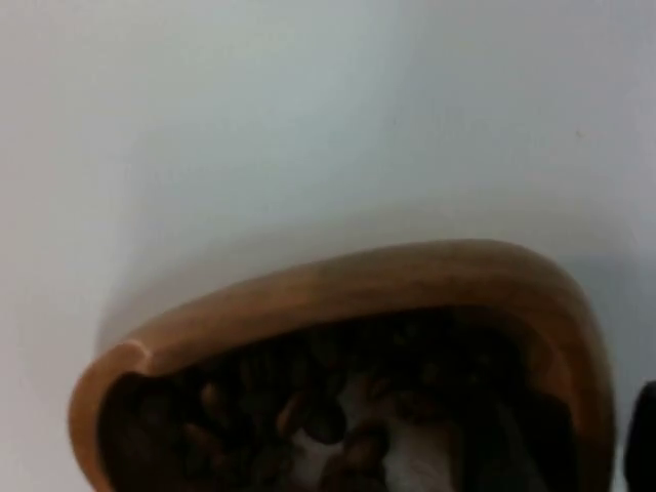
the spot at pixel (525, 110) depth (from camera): 12 centimetres.
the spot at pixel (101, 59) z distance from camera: 12 centimetres.
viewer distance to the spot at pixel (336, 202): 12 centimetres.
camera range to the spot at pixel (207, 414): 12 centimetres.
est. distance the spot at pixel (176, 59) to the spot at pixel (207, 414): 7 centimetres.
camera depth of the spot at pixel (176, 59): 12 centimetres.
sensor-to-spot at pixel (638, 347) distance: 12 centimetres.
